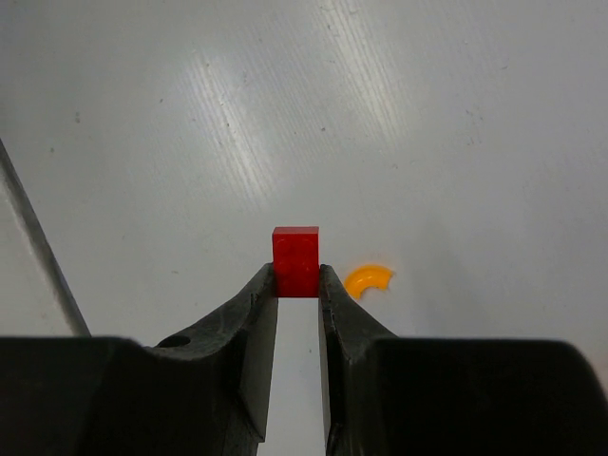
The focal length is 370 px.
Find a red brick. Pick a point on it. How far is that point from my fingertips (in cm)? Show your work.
Where the fingertips would meet: pixel (298, 272), depth ≈ 14.9 cm
Red brick: pixel (296, 249), depth ≈ 12.9 cm
Ahead = object depth - fingertip depth = 12.9 - 14.9 = -2.0 cm
Right of the fingertips ≈ 0.0 cm
Down from the fingertips ≈ -1.0 cm
Straight-line distance = √(ahead² + right² + down²) = √((-2.0)² + 0.0² + (-1.0)²) = 2.2 cm
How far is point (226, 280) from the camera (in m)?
0.324
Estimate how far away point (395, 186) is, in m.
0.291
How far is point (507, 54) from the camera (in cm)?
26.8
